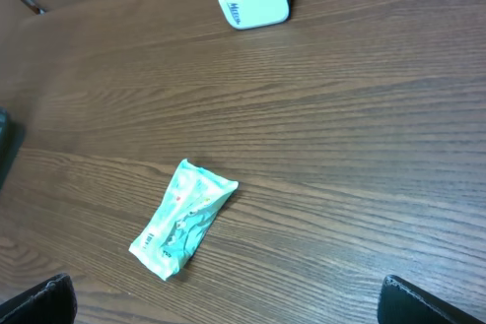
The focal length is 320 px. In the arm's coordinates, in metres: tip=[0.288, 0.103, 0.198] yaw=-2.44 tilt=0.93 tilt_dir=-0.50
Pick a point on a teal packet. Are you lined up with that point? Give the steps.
Teal packet: at (165, 245)
Spot straight below the gripper: (334, 309)
Error right in the image ~ -0.153 m
Error up in the image ~ 0.061 m
Image right, in the arm's axes = (cos(yaw), sin(yaw)) = (cos(-2.44), sin(-2.44)) = (-0.764, -0.645)
Image up, in the arm's axes = (-sin(yaw), cos(yaw)) = (0.645, -0.764)
Move = error right * image right + error up * image up = -0.153 * (-0.764, -0.645) + 0.061 * (0.645, -0.764) = (0.156, 0.052) m
Target = tip + move = (0.288, 0.103) + (0.156, 0.052) = (0.444, 0.155) m
Distance to move = sqrt(0.156**2 + 0.052**2) = 0.164 m
Lined up (within 0.02 m)? 0.164 >= 0.02, so no
